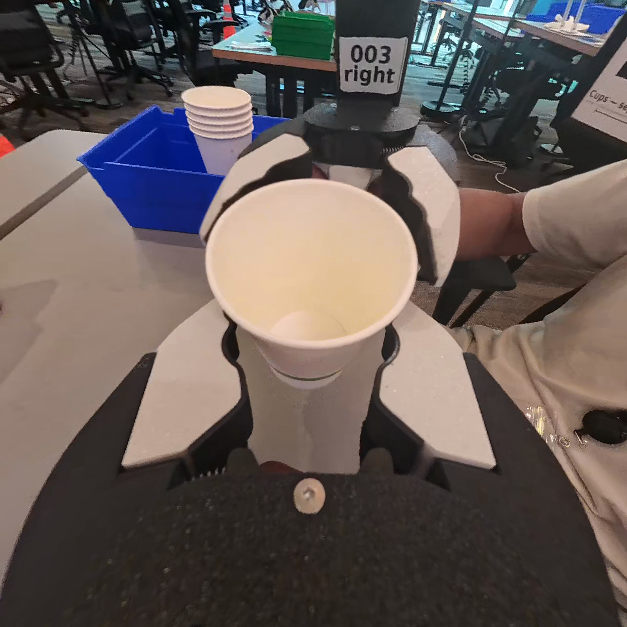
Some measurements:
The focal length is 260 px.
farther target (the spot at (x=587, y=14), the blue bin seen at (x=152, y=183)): spot at (x=587, y=14)
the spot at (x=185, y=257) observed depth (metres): 0.375
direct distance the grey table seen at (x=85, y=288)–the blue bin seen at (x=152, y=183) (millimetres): 157
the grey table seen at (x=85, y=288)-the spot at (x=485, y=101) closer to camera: grey table seen at (x=85, y=288)
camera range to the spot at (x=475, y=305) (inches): 32.5
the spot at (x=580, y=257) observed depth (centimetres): 33.8
